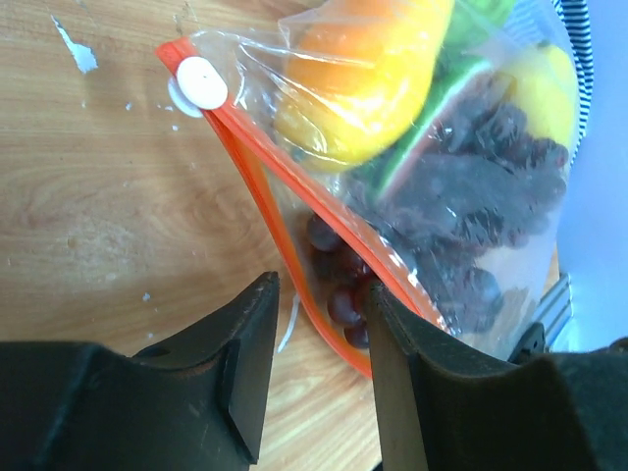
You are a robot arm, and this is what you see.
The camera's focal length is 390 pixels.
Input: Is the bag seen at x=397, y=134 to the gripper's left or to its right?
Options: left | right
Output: right
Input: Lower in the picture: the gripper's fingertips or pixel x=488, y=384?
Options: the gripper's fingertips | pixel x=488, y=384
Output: pixel x=488, y=384
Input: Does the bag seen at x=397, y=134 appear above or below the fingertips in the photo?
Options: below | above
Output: above
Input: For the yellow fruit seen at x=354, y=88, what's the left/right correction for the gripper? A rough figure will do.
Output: 13 mm to the right
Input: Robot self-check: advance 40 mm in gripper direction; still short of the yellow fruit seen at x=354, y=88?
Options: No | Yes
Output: Yes
